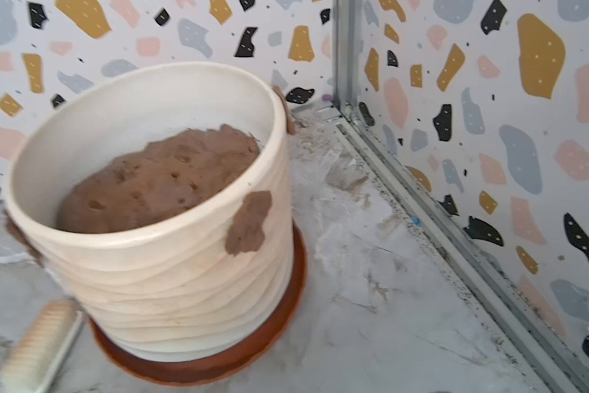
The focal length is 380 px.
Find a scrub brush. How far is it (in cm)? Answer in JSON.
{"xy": [28, 372], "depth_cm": 31.5}
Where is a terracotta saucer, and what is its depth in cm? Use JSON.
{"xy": [197, 372], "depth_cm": 30.2}
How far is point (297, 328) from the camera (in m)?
0.340
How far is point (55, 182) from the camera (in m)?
0.321
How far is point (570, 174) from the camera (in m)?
0.298
